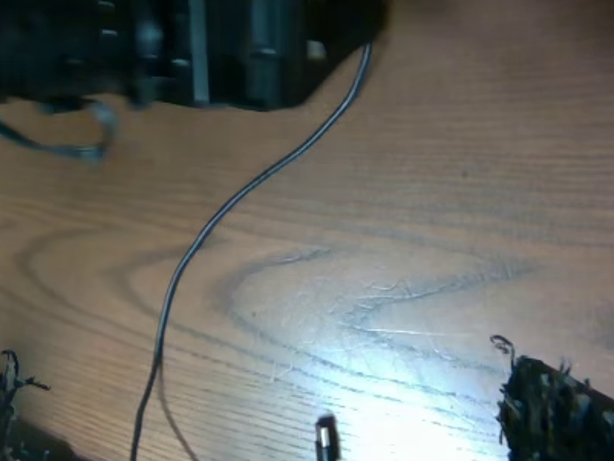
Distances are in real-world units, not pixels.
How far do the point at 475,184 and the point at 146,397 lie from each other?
28.6cm

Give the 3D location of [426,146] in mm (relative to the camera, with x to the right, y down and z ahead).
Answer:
(70, -50, 307)

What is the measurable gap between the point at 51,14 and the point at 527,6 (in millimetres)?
249

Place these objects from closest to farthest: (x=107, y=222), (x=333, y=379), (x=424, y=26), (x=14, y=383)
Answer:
(x=424, y=26)
(x=333, y=379)
(x=107, y=222)
(x=14, y=383)

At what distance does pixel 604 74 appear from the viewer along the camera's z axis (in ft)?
0.91

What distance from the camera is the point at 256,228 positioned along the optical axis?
345 millimetres

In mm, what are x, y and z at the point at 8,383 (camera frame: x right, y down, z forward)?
(-281, 145, 436)

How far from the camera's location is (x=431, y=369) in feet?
1.01

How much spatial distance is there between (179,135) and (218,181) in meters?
0.05

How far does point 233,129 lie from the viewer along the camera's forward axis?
349mm

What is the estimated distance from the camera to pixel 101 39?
16.8 cm

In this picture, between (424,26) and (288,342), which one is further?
(288,342)

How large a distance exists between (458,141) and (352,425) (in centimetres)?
18.8

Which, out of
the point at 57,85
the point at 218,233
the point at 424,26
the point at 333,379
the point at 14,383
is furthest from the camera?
the point at 14,383

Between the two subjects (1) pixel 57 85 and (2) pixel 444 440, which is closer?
(1) pixel 57 85

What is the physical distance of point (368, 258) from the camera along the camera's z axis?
320mm

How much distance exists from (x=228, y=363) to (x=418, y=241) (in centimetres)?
15.9

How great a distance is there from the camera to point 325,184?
1.076ft

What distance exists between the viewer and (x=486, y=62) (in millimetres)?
295

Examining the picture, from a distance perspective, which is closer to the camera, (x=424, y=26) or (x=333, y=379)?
(x=424, y=26)

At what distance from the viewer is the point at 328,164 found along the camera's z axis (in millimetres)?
327

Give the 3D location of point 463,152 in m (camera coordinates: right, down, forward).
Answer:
(0.089, -0.045, 0.300)

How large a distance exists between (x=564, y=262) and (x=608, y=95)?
9.0cm
